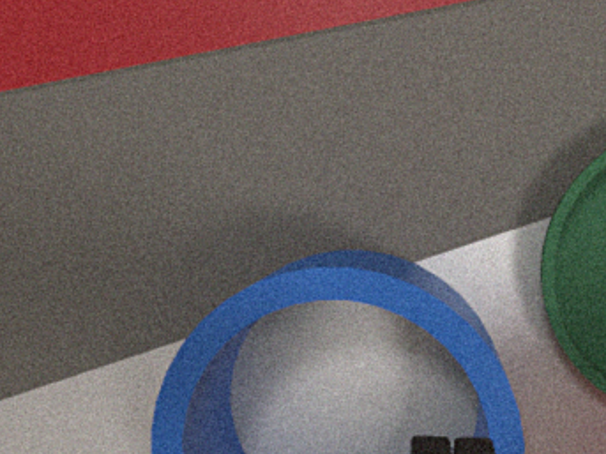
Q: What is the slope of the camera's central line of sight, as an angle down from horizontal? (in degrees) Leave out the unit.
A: 80
